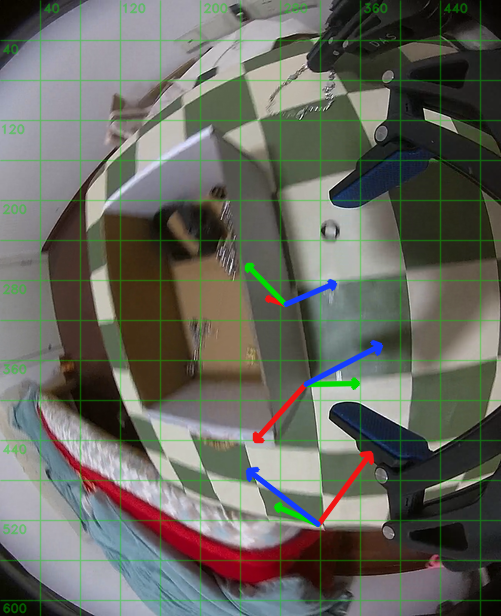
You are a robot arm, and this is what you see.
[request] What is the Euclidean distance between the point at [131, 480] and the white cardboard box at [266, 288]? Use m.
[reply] Around 0.616 m
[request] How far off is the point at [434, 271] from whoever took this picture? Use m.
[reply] Around 0.128 m
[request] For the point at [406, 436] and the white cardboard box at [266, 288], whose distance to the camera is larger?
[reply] The white cardboard box at [266, 288]
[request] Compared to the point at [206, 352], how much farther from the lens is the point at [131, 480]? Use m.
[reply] Around 0.188 m
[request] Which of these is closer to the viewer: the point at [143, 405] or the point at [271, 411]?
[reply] The point at [271, 411]
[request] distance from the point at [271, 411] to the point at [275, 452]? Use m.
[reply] Around 0.128 m
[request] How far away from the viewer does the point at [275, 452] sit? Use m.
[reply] Around 0.204 m
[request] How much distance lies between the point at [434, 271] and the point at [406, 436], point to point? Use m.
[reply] Around 0.113 m
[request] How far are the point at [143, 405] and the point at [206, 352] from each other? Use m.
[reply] Around 0.078 m
